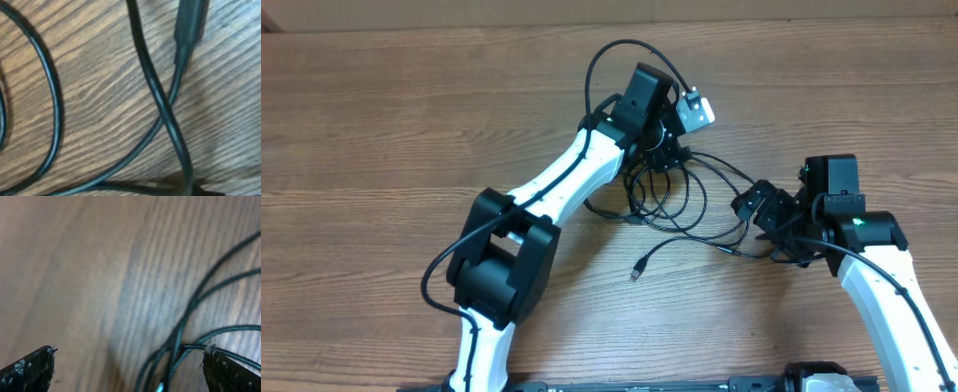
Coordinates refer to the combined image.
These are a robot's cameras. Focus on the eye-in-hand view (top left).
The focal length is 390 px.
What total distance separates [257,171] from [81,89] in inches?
3.91

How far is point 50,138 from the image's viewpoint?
0.754 ft

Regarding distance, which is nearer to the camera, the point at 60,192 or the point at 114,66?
the point at 114,66

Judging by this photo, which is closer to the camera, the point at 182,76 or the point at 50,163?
the point at 182,76

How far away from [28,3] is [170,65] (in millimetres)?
88

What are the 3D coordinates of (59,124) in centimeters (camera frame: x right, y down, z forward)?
(-4.1, 1.5, 22.2)

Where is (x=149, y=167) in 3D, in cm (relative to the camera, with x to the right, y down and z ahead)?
(1.0, 3.7, 20.8)

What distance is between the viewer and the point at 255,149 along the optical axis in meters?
0.18

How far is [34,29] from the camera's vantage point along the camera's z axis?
0.22 metres

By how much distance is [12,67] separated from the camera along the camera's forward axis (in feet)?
0.75

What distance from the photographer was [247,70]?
0.18 meters

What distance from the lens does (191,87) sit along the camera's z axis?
0.621 ft

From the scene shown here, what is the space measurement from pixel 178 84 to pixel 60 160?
88 millimetres

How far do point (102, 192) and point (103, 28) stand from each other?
93 millimetres

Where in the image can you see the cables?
[188,192]

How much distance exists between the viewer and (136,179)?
0.21 m

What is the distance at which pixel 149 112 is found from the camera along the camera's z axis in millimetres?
201
